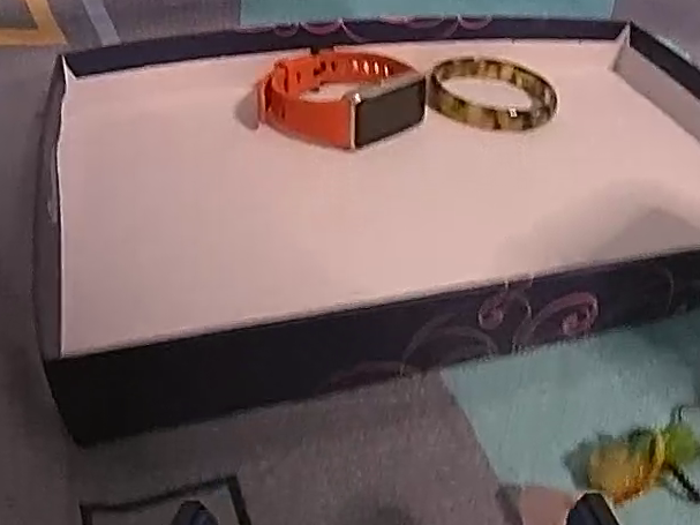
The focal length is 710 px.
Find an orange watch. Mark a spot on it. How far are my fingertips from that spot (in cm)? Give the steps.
Where the fingertips would meet: at (389, 515), depth ≈ 13.1 cm
Orange watch: at (386, 98), depth ≈ 26.8 cm
Ahead = object depth - fingertip depth = 26.8 - 13.1 = 13.7 cm
Right of the fingertips ≈ -0.1 cm
Down from the fingertips ≈ -12.6 cm
Total distance = √(ahead² + right² + down²) = √(13.7² + (-0.1)² + (-12.6)²) = 18.6 cm
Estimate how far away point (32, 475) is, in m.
0.16
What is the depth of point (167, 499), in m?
0.16
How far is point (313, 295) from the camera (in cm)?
21.3
